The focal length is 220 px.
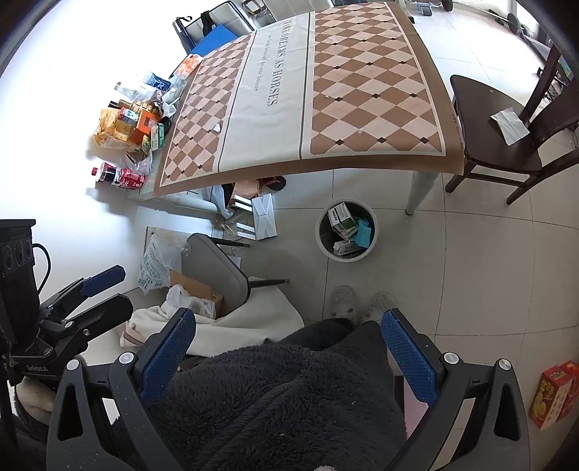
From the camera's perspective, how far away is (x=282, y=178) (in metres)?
1.27

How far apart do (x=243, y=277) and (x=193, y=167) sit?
0.45 metres

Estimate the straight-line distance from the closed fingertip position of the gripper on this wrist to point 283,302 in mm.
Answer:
931

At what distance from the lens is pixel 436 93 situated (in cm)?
30.3

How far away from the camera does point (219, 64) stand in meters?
0.62

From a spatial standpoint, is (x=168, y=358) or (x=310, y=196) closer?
(x=168, y=358)

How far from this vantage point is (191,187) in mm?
588

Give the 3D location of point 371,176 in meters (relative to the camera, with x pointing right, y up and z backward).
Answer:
(0.431, 0.356, -1.055)

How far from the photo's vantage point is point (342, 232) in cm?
89.8

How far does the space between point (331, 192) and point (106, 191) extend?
1.11 m

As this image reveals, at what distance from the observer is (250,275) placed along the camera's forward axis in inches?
51.73

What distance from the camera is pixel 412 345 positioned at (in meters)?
0.07

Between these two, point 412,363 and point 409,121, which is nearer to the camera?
point 412,363

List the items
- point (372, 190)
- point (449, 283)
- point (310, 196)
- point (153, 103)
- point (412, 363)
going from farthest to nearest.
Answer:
point (310, 196) → point (372, 190) → point (449, 283) → point (153, 103) → point (412, 363)

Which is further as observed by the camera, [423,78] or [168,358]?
[423,78]

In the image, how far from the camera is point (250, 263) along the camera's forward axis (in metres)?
1.33

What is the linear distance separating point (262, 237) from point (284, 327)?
540mm

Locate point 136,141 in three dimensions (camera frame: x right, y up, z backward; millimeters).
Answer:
(-610, 422, -671)

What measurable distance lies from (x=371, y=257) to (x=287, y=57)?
0.91 meters

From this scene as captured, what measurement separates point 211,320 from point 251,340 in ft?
0.49

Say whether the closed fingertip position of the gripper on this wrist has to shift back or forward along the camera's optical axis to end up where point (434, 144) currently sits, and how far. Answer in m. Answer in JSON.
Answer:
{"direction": "forward", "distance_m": 0.181}

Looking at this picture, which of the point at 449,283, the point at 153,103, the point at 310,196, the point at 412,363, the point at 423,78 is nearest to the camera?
the point at 412,363

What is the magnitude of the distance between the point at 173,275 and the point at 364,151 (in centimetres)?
72.3

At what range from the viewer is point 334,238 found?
99.0cm

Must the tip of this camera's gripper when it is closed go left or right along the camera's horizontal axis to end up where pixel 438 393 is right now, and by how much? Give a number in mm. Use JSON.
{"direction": "right", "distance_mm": 51}

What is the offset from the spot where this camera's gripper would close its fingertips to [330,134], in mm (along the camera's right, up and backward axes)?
(84, 259, -273)

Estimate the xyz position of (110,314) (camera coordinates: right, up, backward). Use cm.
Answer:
(-11.2, -4.3, -10.3)
